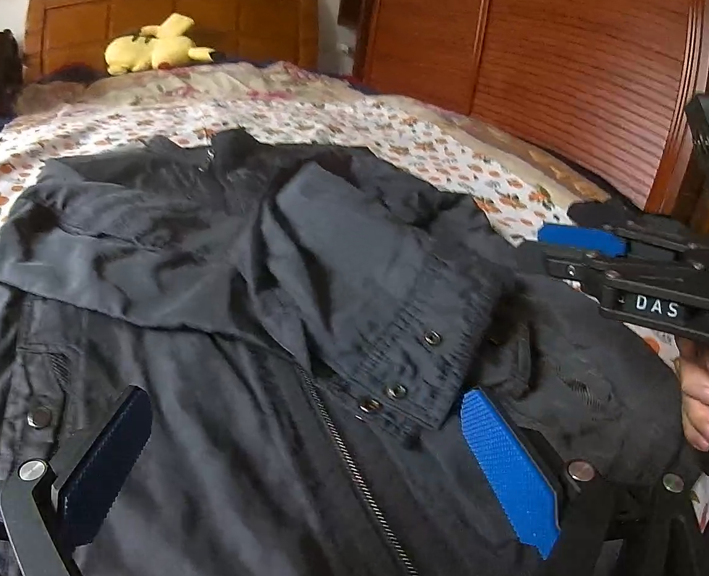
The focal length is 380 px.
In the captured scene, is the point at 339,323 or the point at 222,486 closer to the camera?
the point at 222,486

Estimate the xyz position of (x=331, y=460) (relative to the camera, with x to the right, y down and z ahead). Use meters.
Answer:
(-0.009, 0.080, 0.164)

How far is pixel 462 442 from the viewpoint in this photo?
169 mm

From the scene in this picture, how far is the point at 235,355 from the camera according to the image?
0.209 meters

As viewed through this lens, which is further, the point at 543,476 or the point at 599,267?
the point at 599,267

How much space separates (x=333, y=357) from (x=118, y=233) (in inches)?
8.73

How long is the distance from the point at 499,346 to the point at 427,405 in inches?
2.78

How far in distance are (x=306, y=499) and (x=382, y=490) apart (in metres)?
0.034

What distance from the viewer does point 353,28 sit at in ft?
5.880

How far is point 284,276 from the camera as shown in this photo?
23.0 centimetres

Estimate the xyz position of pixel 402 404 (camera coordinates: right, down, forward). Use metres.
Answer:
(0.025, 0.058, 0.185)

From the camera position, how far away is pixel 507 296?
0.896 ft

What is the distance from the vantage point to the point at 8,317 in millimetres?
183

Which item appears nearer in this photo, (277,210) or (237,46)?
(277,210)

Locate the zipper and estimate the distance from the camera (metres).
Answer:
(359,479), 0.157 metres

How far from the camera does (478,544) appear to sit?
12.8 centimetres

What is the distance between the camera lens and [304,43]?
1661mm

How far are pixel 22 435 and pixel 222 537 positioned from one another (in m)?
0.121
